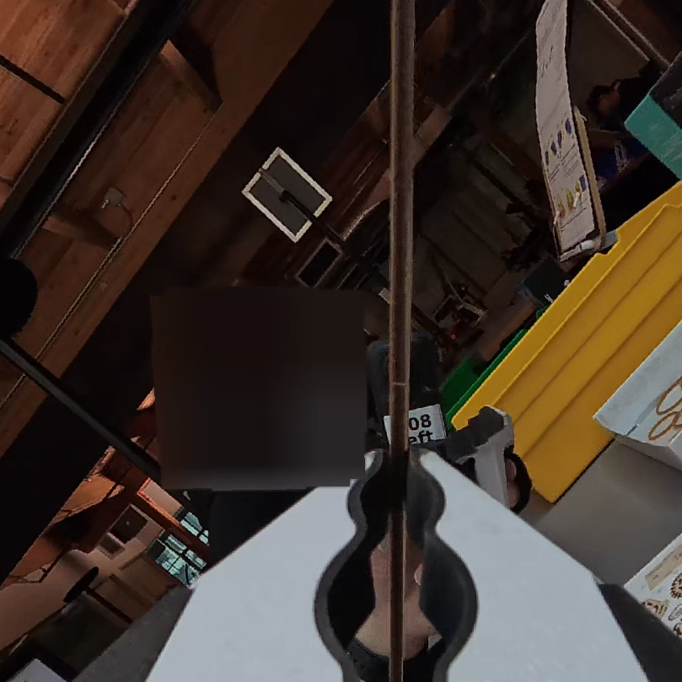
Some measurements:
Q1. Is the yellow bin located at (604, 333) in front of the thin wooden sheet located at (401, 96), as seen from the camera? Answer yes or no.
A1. No

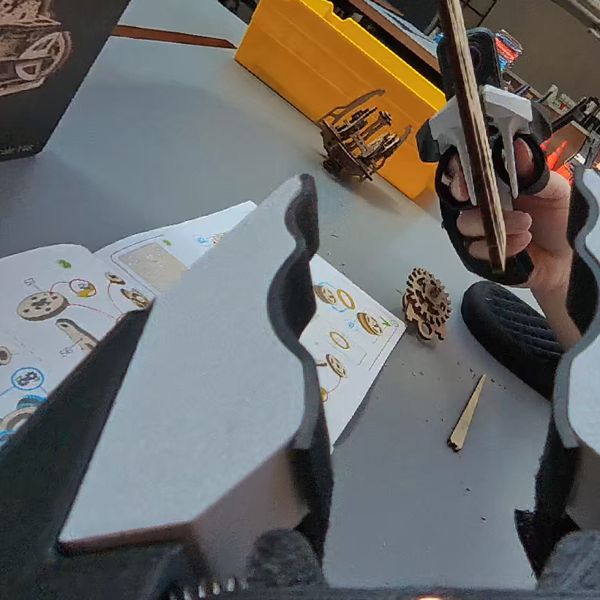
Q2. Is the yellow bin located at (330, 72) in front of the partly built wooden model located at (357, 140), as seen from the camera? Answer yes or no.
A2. No

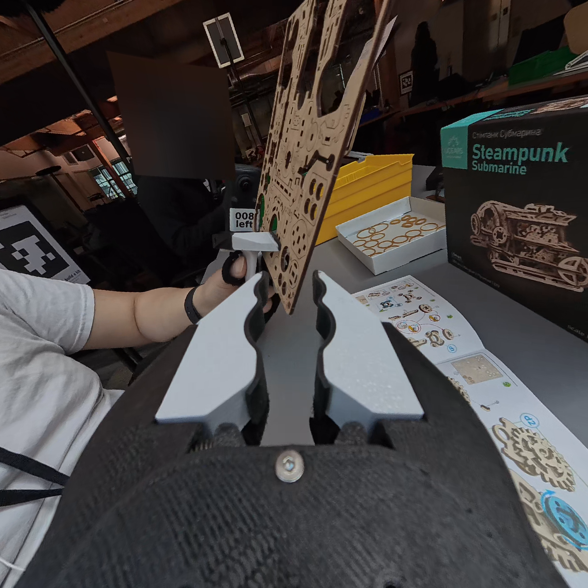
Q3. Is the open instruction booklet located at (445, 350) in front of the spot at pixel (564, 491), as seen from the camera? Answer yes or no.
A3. No

